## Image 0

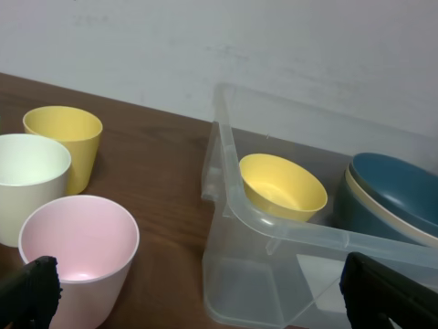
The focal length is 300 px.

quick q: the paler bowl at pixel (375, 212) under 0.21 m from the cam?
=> no
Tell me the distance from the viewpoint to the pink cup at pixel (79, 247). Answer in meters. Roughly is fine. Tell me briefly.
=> 0.24 m from the camera.
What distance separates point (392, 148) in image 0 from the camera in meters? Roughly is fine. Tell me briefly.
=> 0.46 m or so.
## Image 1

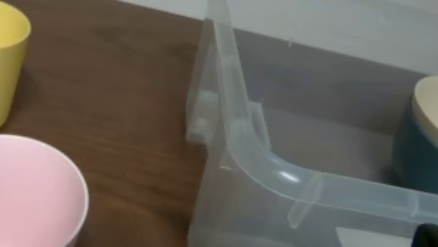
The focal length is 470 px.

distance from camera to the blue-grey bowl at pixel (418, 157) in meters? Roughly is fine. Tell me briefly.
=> 0.38 m from the camera.
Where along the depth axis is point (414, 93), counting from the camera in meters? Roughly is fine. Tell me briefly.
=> About 0.39 m.
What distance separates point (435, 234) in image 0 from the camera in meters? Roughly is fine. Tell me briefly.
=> Looks like 0.32 m.
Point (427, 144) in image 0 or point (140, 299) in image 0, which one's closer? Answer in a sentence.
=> Point (140, 299) in image 0 is closest.
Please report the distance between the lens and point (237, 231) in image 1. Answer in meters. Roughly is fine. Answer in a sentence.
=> It's 0.23 m away.
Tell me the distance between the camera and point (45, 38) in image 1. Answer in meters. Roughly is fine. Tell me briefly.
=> Depth: 0.46 m.
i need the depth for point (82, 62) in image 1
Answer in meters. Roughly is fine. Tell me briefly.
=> About 0.45 m.
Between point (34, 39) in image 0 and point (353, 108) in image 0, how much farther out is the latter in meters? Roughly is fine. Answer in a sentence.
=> It's 0.12 m farther away.
